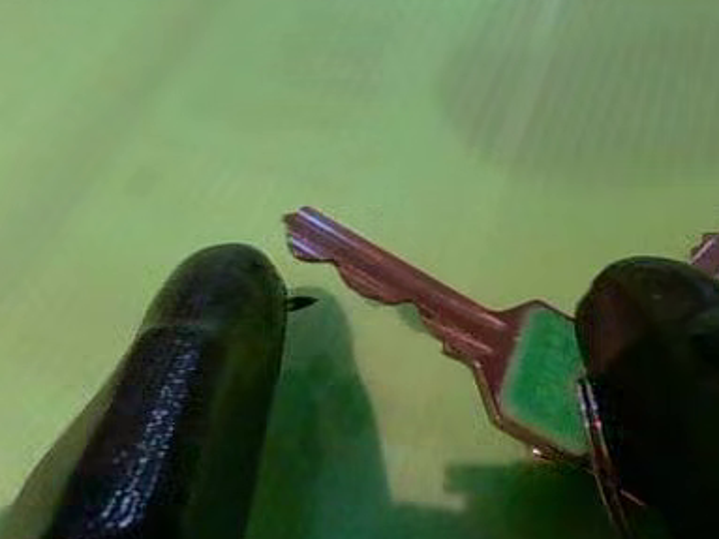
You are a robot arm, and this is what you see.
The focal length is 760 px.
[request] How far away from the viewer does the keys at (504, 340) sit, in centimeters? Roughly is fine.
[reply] About 11 cm
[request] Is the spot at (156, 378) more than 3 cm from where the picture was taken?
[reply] Yes
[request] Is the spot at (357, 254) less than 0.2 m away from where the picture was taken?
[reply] Yes
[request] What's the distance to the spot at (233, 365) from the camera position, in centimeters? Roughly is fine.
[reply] About 8 cm
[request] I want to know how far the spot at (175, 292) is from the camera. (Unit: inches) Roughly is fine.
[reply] About 4 in
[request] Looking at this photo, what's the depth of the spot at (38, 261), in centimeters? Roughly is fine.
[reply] About 13 cm
